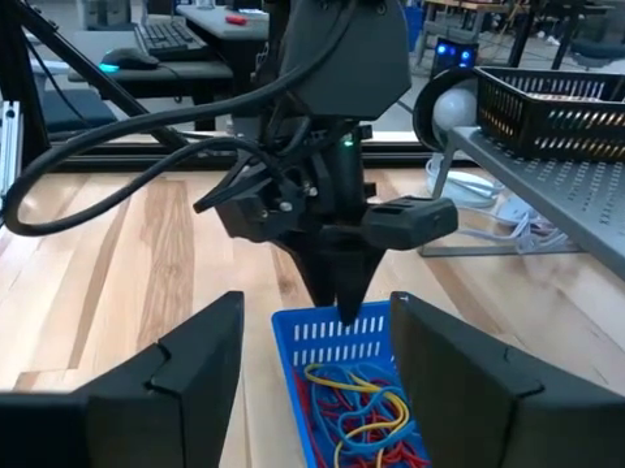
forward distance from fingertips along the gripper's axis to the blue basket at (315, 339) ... 19.2 centimeters
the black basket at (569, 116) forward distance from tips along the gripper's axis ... 24.4 centimeters
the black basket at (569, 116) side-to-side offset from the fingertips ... right: 21.9 centimeters
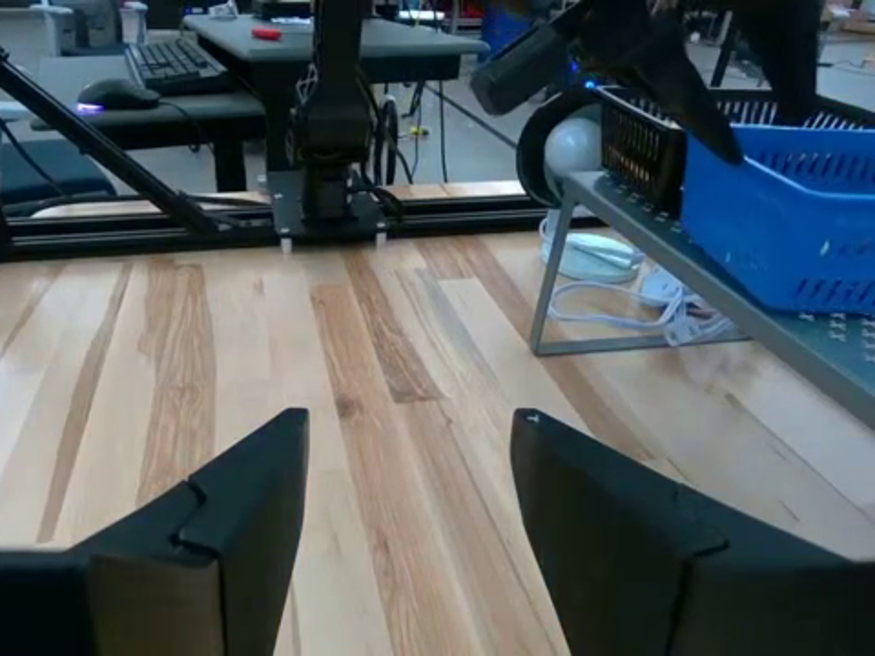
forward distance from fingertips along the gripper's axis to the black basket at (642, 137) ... 27.3 centimeters
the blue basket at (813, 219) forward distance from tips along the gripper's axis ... 13.6 centimeters
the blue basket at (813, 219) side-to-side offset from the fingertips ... right: 17.0 centimeters
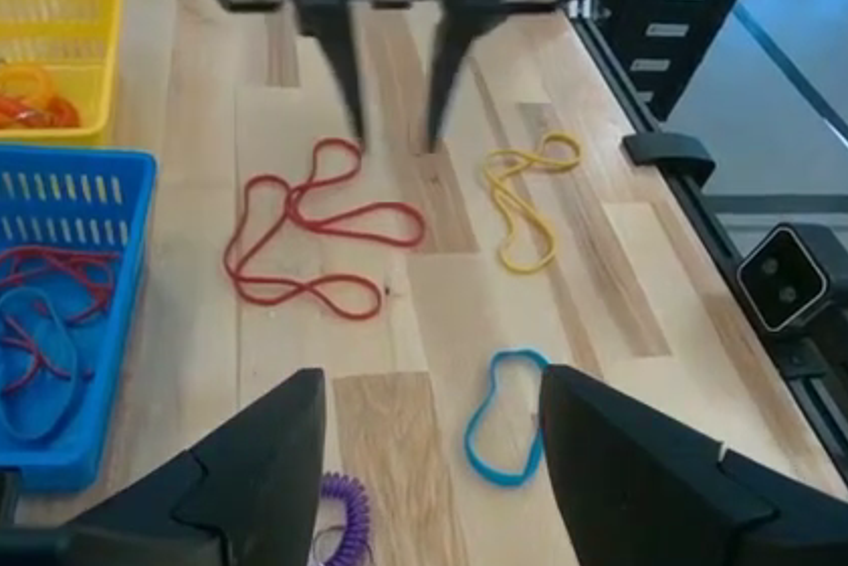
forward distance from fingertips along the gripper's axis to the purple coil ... 12.3 centimeters
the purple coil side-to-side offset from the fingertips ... left: 2.7 centimeters
